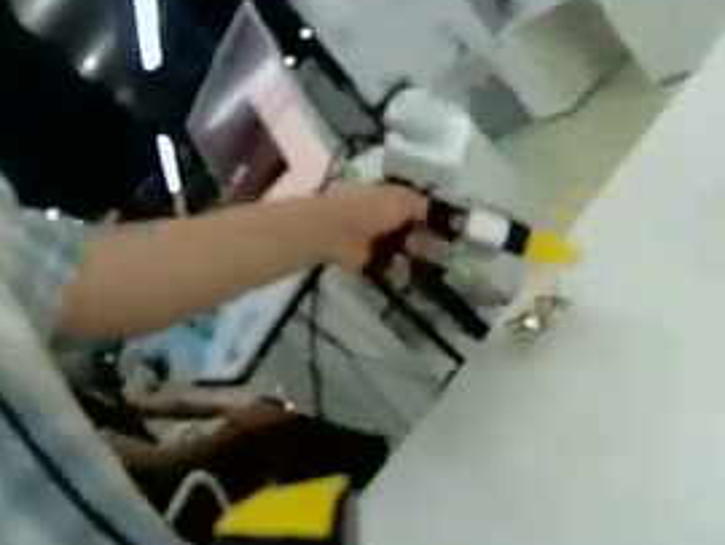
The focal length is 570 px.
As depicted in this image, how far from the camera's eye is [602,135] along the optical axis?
9.046 ft

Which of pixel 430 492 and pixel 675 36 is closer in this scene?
pixel 430 492

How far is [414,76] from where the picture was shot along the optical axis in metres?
4.40

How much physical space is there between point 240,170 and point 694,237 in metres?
0.60

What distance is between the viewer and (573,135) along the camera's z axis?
3.12m

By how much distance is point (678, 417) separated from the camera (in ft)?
0.95

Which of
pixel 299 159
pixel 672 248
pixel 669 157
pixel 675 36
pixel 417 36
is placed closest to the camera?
pixel 672 248

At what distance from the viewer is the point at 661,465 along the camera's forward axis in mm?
275

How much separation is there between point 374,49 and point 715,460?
4.63m

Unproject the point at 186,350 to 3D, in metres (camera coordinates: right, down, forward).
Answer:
(-0.243, 0.103, 0.730)

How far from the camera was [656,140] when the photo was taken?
0.58 metres

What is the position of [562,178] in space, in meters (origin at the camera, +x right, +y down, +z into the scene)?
(1.014, -0.486, 2.719)

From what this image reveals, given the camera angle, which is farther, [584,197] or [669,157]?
[584,197]

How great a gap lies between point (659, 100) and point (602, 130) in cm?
36.6

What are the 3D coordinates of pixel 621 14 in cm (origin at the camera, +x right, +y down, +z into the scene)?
(127.0, -135.9, 246.9)

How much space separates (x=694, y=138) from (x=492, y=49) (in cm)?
336.6

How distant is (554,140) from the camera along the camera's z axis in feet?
10.79

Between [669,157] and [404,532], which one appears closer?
[404,532]

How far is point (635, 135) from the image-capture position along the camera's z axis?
7.985ft

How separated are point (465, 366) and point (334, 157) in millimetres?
257

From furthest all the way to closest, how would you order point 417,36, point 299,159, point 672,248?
point 417,36, point 299,159, point 672,248

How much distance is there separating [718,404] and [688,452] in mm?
35

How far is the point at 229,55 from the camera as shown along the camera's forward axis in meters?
0.63
